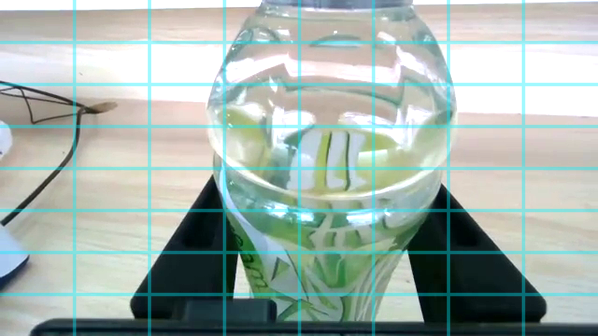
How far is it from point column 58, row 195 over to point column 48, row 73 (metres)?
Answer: About 0.362 m apart.
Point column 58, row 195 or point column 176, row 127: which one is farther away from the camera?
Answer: Point column 176, row 127 is the farther one.
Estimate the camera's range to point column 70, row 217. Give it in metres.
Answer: About 0.304 m.
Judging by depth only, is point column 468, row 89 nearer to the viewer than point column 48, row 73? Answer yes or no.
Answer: yes
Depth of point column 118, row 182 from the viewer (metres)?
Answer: Approximately 0.349 m.
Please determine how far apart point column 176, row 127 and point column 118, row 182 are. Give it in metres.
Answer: 0.132 m or so.
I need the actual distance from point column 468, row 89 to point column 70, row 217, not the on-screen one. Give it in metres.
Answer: Approximately 0.504 m.
